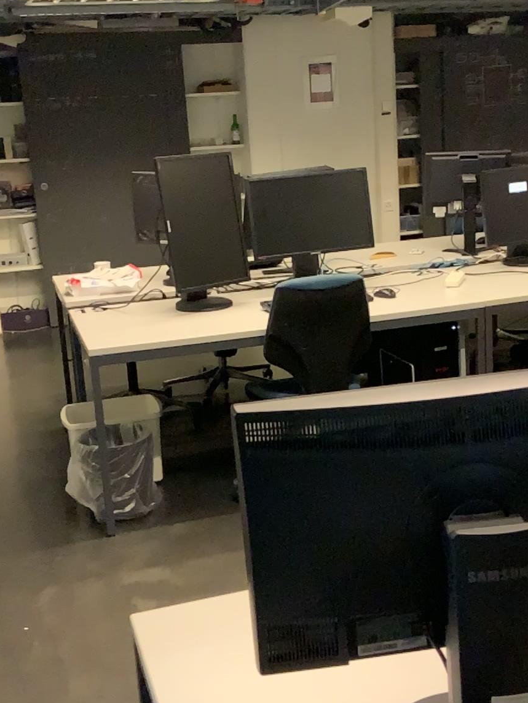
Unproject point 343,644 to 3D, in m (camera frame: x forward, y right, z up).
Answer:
(1.24, 0.10, -0.37)

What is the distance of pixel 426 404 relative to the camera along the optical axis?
116 cm

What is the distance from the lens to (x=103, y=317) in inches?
158

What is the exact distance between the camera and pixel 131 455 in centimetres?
371

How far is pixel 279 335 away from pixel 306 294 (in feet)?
0.61

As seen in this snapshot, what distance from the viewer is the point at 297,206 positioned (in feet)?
14.3

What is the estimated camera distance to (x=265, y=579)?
120cm

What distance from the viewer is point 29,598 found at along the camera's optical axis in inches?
128

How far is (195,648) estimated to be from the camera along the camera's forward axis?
1522 millimetres

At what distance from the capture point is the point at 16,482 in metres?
4.26

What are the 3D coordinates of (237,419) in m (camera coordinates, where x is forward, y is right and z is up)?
(1.17, -0.03, -0.08)

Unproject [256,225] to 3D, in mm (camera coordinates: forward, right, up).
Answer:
(4583, -37, 594)

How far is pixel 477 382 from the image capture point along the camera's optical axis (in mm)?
1192
